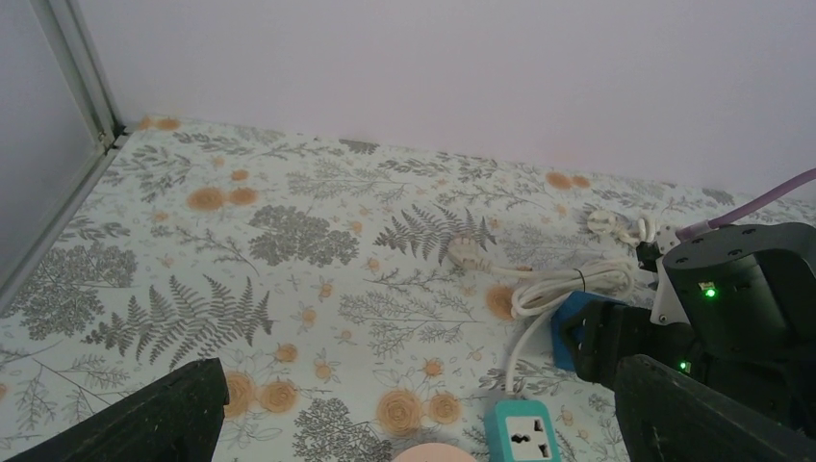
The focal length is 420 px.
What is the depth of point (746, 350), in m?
0.222
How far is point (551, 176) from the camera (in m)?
0.648
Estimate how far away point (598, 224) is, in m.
0.570
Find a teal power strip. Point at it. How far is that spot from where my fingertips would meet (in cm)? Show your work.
Where the fingertips would meet: at (417, 380), depth ≈ 9.5 cm
Teal power strip: at (520, 432), depth ≈ 34.3 cm
Ahead = object depth - fingertip depth = 34.3 - 9.5 = 24.8 cm
Right of the fingertips ≈ 9.0 cm
Down from the fingertips ≈ 13.4 cm
Distance = √(ahead² + right² + down²) = √(24.8² + 9.0² + 13.4²) = 29.6 cm
